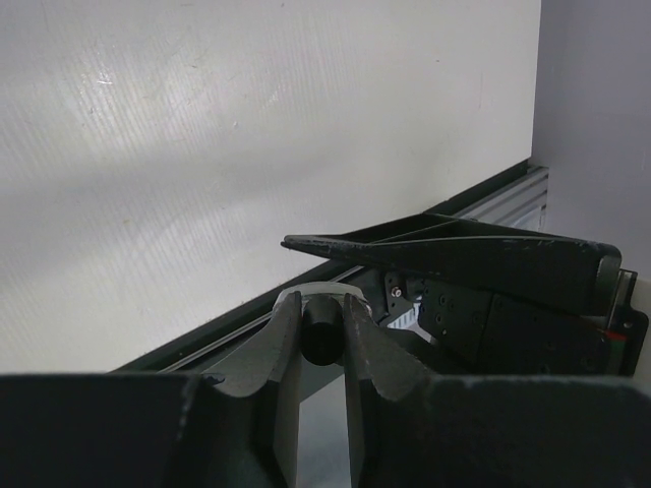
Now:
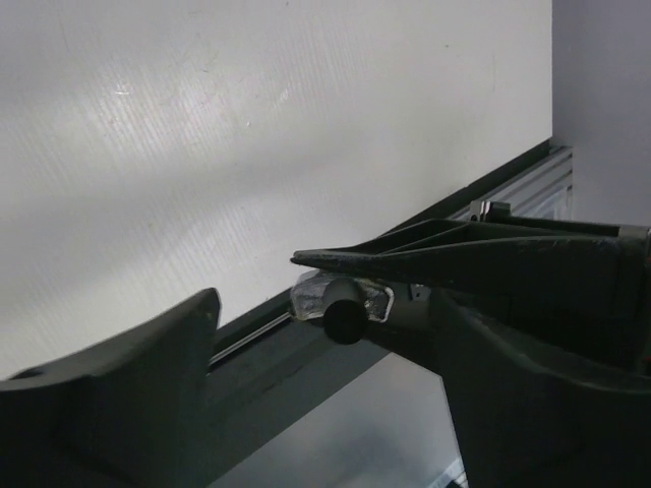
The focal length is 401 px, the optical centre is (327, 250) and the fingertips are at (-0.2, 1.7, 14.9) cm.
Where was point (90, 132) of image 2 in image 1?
[67, 121]
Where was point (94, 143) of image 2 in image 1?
[70, 132]
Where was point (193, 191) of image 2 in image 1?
[174, 189]
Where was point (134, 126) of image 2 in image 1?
[115, 118]
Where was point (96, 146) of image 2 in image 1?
[72, 136]
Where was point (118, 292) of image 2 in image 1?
[86, 288]
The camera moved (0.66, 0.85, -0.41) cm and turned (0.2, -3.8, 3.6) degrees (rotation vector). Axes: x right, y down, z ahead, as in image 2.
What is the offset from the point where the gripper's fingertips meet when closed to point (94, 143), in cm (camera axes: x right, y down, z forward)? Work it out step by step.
In image 1: (70, 132)
Lens distortion: small, but the point shifts too little to triangulate reliably
Depth by eye ≈ 30.1 cm
Right of the camera ≈ -17.8 cm
Down from the camera ≈ -8.1 cm
Offset = (right, down, depth) - fingertips = (-17.8, -8.1, 30.1) - (-0.2, 1.7, 14.9) = (-17.6, -9.8, 15.2) cm
Would the fingertips close on that exact spot? no
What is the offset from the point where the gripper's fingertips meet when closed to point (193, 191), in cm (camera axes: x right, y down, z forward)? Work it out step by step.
In image 1: (174, 189)
Lens distortion: small, but the point shifts too little to triangulate reliably
Depth by eye ≈ 35.2 cm
Right of the camera = (x - centre x) × depth / focal length = (193 - 327) × 35.2 / 401 = -11.8 cm
Down from the camera = (y - centre y) × depth / focal length = (191 - 250) × 35.2 / 401 = -5.2 cm
Offset = (right, down, depth) - fingertips = (-11.8, -5.2, 35.2) - (-0.2, 1.7, 14.9) = (-11.6, -6.9, 20.3) cm
Would the fingertips close on that exact spot? no
